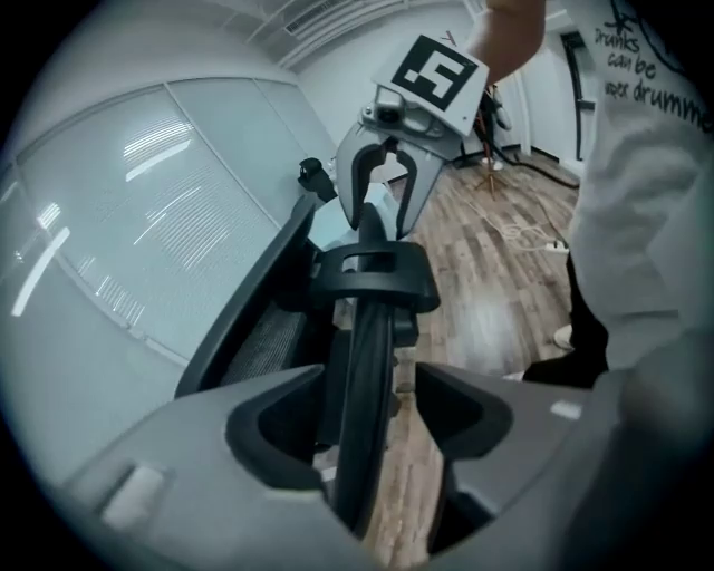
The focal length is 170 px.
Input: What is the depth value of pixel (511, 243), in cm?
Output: 107.3 cm
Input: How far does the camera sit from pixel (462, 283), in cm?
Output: 112.2 cm
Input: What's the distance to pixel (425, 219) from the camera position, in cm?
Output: 183.0 cm
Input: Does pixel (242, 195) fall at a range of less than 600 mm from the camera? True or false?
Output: False
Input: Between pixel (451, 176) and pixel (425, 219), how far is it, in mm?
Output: 1212 mm
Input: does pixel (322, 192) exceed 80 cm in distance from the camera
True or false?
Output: True
